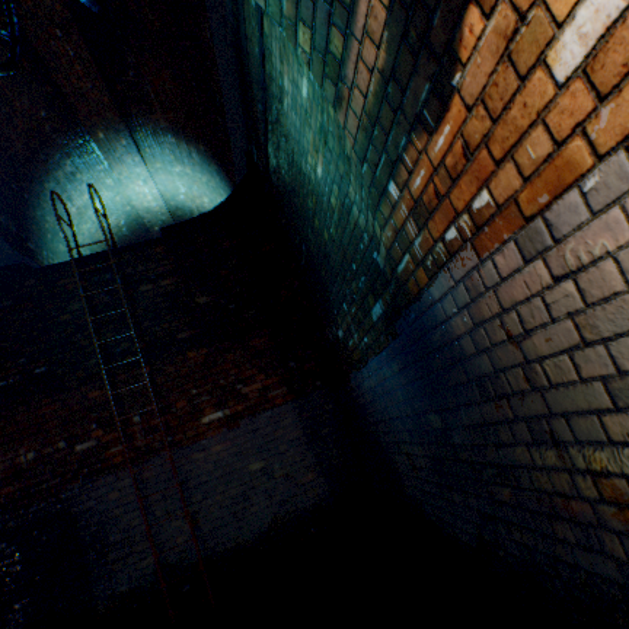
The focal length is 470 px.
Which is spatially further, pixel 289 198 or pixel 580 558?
pixel 289 198

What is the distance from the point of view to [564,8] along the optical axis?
2.98 feet

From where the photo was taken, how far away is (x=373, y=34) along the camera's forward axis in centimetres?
163

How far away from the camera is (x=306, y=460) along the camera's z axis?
5919 millimetres

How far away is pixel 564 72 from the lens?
958 millimetres

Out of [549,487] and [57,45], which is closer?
[549,487]

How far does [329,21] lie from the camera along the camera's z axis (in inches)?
71.8

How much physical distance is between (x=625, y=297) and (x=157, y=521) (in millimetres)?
5867

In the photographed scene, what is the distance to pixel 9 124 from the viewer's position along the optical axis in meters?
9.83

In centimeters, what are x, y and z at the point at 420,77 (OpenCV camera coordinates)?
(35, -76, 149)

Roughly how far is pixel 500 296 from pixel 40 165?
11993 mm

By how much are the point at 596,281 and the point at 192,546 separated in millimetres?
5758

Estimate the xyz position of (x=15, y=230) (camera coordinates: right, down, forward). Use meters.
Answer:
(-6.01, -1.69, 10.40)

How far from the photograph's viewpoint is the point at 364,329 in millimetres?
3527

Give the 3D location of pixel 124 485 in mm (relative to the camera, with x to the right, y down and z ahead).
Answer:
(-2189, 2022, 5765)

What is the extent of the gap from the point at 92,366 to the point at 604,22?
20.6 ft

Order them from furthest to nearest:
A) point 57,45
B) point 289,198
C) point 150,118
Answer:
1. point 150,118
2. point 57,45
3. point 289,198

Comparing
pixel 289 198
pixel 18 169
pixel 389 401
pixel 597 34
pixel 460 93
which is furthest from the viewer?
pixel 18 169

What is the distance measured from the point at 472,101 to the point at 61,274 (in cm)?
621

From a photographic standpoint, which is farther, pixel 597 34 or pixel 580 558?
pixel 580 558

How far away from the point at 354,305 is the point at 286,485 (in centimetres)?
323

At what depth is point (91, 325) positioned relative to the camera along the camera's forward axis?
592cm

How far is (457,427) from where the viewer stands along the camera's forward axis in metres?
2.28
